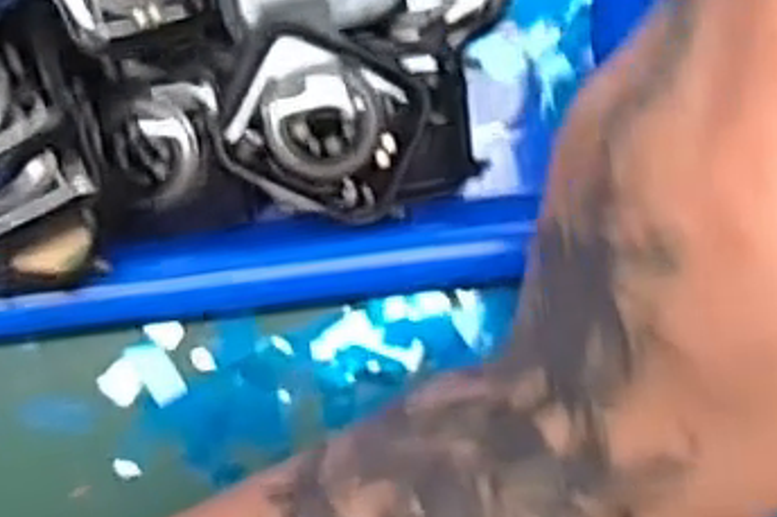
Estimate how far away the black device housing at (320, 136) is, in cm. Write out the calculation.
Opposite edges: (226, 83), (411, 162)
Real size: about 4.4 cm
Apparent size = sqrt((411 - 226)^2 + (162 - 83)^2) = 201 px
Focal length: about 1310 px
Distance = focal length * real size / apparent size = 1310 * 4.4 / 201 = 28.7 cm
